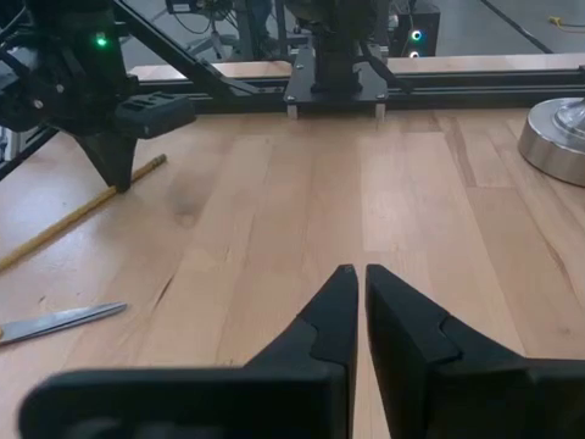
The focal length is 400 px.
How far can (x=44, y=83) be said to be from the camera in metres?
0.296

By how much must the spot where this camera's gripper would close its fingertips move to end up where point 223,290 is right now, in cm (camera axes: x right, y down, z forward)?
(-6.9, 3.2, 17.9)

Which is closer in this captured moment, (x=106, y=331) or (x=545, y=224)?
(x=106, y=331)

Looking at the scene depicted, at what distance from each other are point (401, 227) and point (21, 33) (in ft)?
1.040

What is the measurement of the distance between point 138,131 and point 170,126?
0.075 feet

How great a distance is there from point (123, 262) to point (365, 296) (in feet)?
0.925

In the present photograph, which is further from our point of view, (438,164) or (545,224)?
(438,164)

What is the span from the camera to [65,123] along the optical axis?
0.327 meters

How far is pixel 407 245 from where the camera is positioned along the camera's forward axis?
30.1 centimetres

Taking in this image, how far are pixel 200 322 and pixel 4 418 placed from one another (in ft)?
0.367

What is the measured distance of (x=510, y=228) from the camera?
302 mm

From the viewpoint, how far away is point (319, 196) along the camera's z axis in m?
0.359

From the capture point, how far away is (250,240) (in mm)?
324

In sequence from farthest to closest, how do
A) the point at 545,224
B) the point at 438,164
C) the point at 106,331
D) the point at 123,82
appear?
the point at 438,164
the point at 123,82
the point at 545,224
the point at 106,331

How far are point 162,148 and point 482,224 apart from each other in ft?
1.125

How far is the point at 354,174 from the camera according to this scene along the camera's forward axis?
381 millimetres

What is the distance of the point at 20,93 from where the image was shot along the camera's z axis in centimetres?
28.6

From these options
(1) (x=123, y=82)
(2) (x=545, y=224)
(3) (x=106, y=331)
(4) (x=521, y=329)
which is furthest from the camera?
(1) (x=123, y=82)

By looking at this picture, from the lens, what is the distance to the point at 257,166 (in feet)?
1.342

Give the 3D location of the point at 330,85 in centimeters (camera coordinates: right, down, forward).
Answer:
(4.7, -16.2, 47.8)

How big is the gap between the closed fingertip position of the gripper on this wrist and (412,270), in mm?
187

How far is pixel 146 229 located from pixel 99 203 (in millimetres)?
70

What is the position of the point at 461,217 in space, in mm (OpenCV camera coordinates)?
(141, -2, 319)

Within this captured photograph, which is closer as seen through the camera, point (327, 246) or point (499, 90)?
point (327, 246)

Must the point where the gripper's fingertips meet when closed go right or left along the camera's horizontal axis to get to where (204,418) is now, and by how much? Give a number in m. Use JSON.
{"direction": "left", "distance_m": 0.029}

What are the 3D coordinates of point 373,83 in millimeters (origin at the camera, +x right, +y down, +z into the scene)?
(101, -168, 482)

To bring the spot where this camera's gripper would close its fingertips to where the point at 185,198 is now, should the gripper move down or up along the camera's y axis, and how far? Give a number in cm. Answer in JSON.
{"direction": "up", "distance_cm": 3.8}
